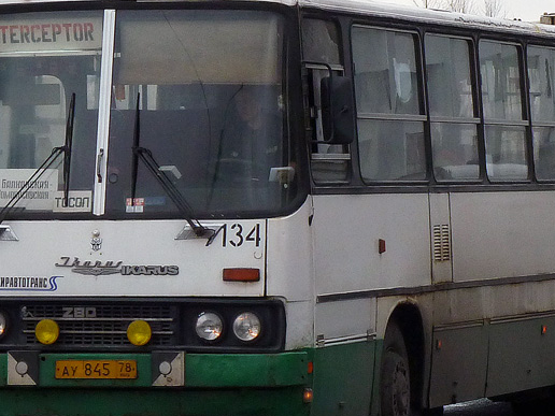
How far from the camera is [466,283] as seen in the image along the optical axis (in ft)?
39.7

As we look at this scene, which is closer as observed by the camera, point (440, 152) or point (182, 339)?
point (182, 339)

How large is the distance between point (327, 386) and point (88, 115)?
6.89 ft

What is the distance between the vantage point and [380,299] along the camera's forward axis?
10.9 meters

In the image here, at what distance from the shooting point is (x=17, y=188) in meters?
10.3

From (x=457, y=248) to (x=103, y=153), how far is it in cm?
300

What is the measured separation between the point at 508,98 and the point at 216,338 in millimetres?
3964

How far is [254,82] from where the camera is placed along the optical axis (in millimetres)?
10095

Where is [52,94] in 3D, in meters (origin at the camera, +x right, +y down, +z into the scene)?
(-1.33, -0.67, 10.32)

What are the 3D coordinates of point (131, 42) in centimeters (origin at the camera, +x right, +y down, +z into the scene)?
(-85, -97, 1024)

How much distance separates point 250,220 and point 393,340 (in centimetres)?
179

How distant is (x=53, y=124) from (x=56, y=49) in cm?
46

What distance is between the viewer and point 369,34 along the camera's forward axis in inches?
440

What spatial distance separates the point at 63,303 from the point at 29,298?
0.71ft

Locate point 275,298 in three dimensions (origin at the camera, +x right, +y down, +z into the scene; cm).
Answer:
(-1, 51, 981)

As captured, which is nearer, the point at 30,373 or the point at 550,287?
the point at 30,373

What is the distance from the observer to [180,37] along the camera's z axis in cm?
1020

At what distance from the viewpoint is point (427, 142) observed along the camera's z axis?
11699 mm

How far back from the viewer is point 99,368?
9.97 meters

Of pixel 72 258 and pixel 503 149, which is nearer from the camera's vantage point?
pixel 72 258

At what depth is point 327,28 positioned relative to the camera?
10680 millimetres
